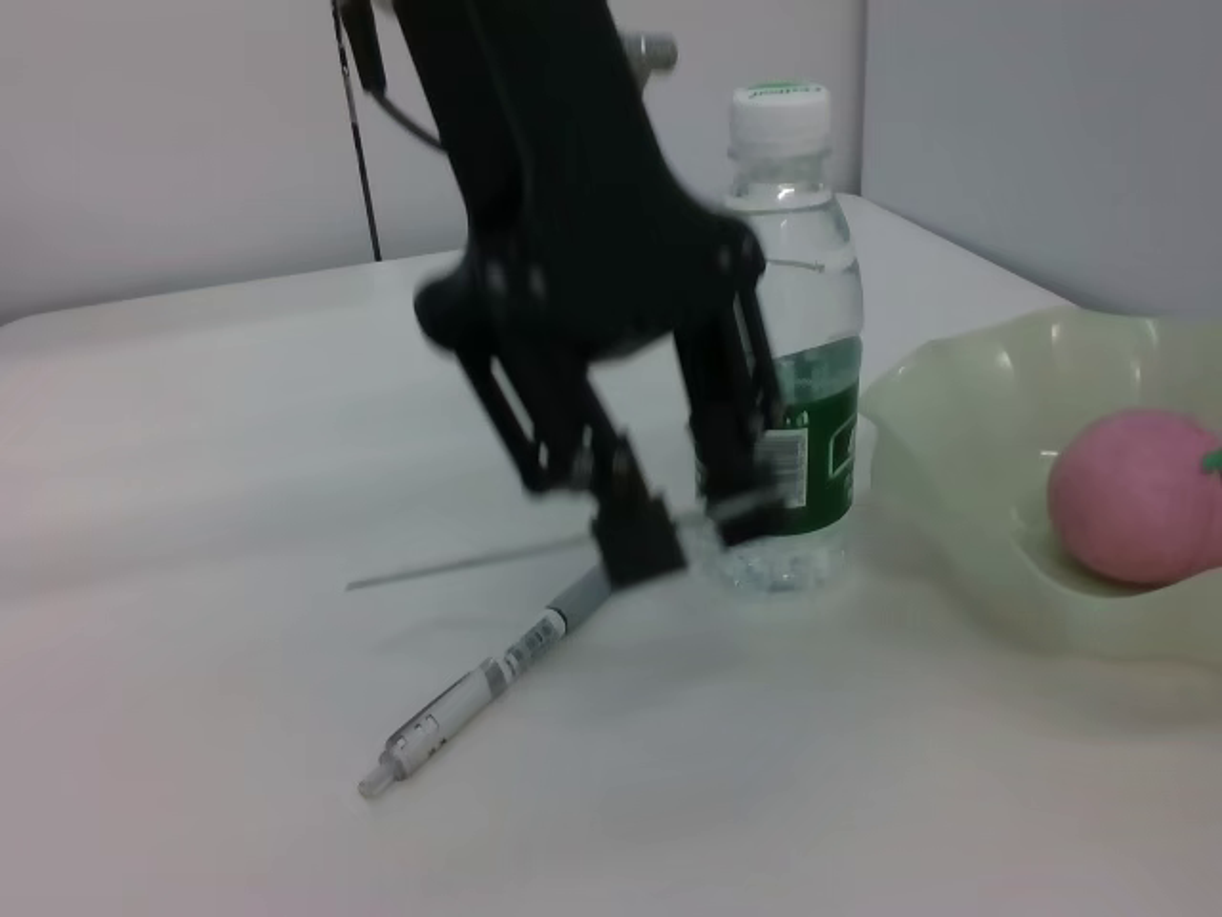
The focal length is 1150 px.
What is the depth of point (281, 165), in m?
0.762
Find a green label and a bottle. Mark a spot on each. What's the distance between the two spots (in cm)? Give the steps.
Green label: at (808, 453), depth: about 39.7 cm
Bottle: at (783, 195), depth: about 37.2 cm
Difference in the image plane: about 8.4 cm
Depth difference = 39.7 - 37.2 = 2.5 cm
Straight-line distance = sqrt(difference in the image plane^2 + depth difference^2) = sqrt(8.4^2 + 2.5^2) = 8.8 cm
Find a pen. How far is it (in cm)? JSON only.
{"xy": [413, 744], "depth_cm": 35.9}
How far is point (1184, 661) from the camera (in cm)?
38.5
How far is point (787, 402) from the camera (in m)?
0.387
